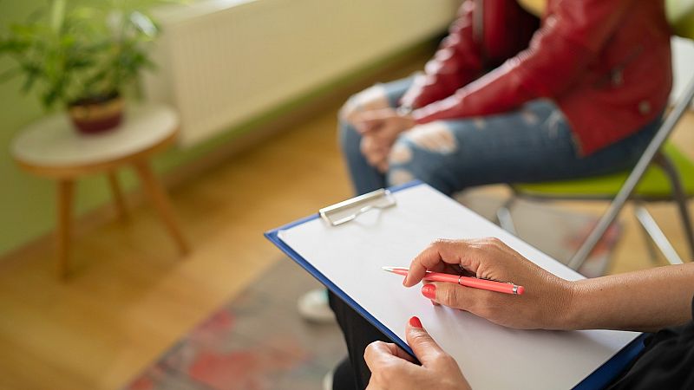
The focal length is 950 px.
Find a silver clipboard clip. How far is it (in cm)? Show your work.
Position in the image: (356, 206)
Opposite edges: (320, 217), (392, 195)
Apparent span = √((392 - 320)² + (217 - 195)²) = 75 px
Real span ≈ 9.4 cm
Distance = focal length · real span / apparent span = 950 · 9.4 / 75 = 119.1 cm
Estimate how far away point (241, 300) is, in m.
1.956
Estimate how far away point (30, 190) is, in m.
2.106
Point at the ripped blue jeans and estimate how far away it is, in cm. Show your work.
Position in the image: (488, 149)
Opposite edges: (343, 152), (647, 144)
Apparent span = √((647 - 343)² + (152 - 144)²) = 304 px
Real span ≈ 49.2 cm
Distance = focal length · real span / apparent span = 950 · 49.2 / 304 = 153.8 cm
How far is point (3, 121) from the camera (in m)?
2.016
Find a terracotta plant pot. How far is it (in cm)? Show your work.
Position in the image: (96, 113)
Opposite edges: (70, 119), (122, 107)
Apparent span = √((122 - 70)² + (119 - 107)²) = 53 px
Real span ≈ 10.9 cm
Distance = focal length · real span / apparent span = 950 · 10.9 / 53 = 195.4 cm
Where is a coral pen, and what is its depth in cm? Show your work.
Position in the image: (464, 281)
Opposite edges: (383, 267), (523, 291)
Apparent span = √((523 - 383)² + (291 - 267)²) = 142 px
Real span ≈ 15.4 cm
Distance = focal length · real span / apparent span = 950 · 15.4 / 142 = 103.0 cm
